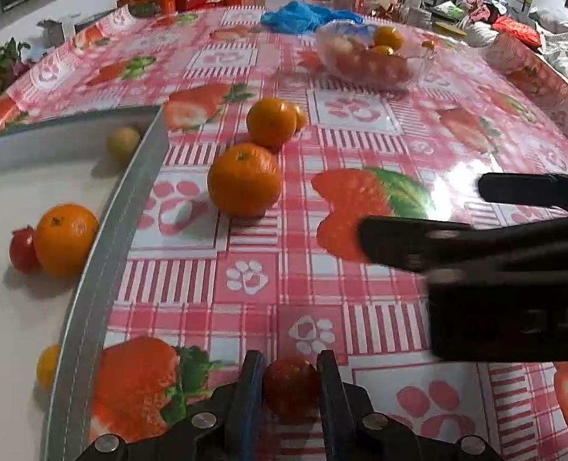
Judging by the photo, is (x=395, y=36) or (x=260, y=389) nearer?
(x=260, y=389)

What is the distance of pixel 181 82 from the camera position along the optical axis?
0.937 feet

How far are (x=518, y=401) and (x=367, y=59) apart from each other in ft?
0.921

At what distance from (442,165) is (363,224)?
0.482ft

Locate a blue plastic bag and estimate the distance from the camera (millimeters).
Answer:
(303,19), 405 millimeters

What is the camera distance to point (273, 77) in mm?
292

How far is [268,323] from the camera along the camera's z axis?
134 mm

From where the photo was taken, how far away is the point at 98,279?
118 mm

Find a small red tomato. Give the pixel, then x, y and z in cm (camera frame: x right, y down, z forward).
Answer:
(290, 387), at (0.2, 5.4, 10.1)

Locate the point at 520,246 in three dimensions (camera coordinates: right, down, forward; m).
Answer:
(0.060, 0.002, 0.065)

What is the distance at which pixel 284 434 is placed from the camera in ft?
0.341

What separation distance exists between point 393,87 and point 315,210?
0.188 m

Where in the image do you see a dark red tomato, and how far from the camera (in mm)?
[23, 250], 126 mm

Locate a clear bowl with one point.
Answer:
[412,71]

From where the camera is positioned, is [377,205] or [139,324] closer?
[139,324]

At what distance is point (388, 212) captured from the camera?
181 mm

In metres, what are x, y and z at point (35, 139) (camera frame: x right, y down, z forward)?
(-0.193, -0.080, 0.189)

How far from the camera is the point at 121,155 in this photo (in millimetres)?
184

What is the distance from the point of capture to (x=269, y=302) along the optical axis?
141 millimetres

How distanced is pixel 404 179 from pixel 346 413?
0.543 feet

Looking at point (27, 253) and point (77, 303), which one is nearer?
point (77, 303)
